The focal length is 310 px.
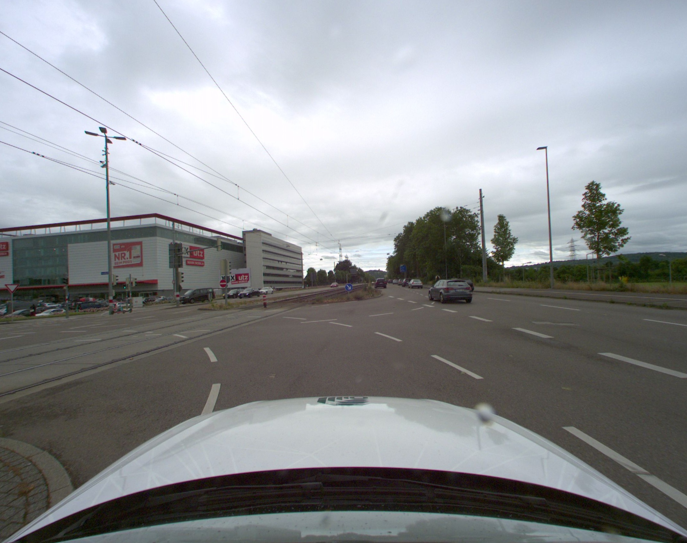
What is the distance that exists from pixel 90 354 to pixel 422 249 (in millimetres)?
58660

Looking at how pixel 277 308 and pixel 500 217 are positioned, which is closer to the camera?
pixel 277 308

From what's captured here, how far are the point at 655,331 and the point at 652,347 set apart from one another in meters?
2.24

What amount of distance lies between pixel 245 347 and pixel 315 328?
281 centimetres

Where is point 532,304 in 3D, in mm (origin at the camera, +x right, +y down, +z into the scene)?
(9381, 1654, 15517)

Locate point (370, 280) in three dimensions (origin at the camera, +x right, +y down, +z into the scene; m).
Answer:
(3.37, 1.19, 39.54)

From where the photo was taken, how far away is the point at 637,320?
9.66 meters

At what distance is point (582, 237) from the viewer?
77.8ft

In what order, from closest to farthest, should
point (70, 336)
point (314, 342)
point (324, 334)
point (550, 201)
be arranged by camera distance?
1. point (314, 342)
2. point (324, 334)
3. point (70, 336)
4. point (550, 201)

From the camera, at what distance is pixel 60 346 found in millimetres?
8648

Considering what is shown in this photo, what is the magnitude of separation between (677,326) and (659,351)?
3.92 metres

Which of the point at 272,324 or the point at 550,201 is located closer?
the point at 272,324

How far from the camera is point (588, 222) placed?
2259 cm

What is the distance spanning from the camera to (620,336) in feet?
24.1

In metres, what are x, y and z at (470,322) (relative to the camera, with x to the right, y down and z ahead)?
(4.15, 1.65, 10.18)

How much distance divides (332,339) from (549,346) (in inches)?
190

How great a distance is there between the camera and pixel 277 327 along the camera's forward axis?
1036cm

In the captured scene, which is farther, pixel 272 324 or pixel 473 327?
pixel 272 324

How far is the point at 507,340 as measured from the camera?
23.7 ft

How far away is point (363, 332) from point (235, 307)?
14.9m

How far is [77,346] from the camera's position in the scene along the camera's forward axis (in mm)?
8573

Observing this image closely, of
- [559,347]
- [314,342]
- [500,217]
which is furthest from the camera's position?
[500,217]

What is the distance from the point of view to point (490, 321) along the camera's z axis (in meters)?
10.2
